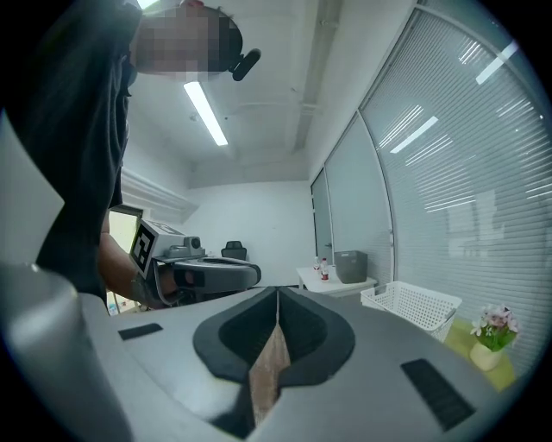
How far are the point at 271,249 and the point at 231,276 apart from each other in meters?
2.582

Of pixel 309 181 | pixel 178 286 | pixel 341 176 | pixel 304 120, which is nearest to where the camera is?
pixel 178 286

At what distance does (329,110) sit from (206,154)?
9.357 ft

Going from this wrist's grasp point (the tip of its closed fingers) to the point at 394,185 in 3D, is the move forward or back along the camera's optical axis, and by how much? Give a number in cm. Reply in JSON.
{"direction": "forward", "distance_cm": 63.8}

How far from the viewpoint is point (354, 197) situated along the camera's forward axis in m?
1.285

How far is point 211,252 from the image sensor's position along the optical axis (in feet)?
8.593

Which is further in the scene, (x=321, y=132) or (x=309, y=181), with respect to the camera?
(x=309, y=181)

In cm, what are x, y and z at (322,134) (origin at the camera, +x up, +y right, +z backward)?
(146.2, 76.1, -190.2)

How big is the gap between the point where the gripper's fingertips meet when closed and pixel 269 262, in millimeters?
2641

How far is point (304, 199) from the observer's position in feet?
9.347

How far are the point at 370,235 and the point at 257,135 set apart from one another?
2.811 meters

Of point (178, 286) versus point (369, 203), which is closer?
point (178, 286)

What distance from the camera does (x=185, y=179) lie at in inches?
109.90

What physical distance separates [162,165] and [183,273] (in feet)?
10.339

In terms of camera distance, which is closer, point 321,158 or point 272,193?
point 321,158

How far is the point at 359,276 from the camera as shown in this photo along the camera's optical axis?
945 millimetres

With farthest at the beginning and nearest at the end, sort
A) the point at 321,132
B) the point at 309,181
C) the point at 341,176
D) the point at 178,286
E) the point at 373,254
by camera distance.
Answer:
the point at 309,181 → the point at 321,132 → the point at 341,176 → the point at 373,254 → the point at 178,286

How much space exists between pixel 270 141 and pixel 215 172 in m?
1.531

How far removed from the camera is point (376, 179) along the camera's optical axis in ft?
3.060

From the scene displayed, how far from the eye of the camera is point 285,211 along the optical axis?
2799mm

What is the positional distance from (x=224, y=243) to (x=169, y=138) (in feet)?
8.584

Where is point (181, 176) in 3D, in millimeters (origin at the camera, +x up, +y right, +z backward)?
(1067, -2293, -2642)

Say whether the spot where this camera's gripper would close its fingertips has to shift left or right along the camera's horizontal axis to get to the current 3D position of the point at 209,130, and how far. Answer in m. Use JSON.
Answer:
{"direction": "left", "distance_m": 1.023}

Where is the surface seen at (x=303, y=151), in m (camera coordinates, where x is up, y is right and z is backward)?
(1.772, 0.667, -3.069)

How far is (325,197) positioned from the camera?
2100 mm

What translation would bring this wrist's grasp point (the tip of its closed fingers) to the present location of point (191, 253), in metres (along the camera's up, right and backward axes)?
(0.004, -0.122, -0.069)

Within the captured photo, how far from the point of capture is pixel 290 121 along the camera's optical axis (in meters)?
2.206
